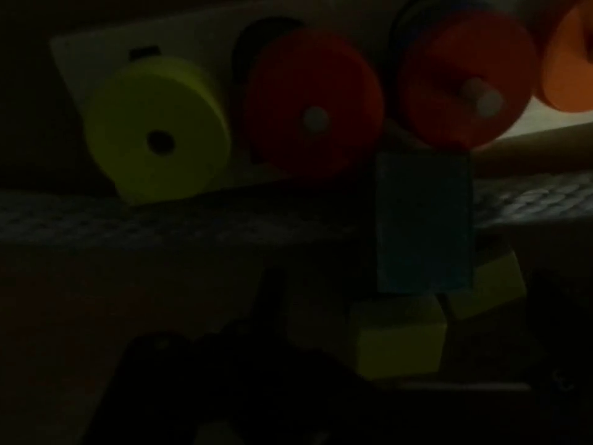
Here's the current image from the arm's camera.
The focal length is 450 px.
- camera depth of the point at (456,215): 4.8 in
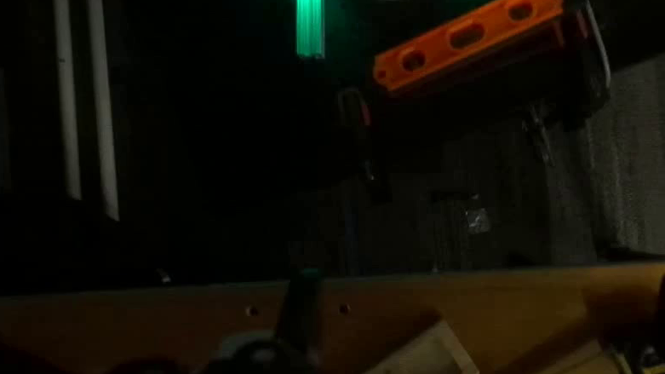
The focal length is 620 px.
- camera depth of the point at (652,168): 51.7 in
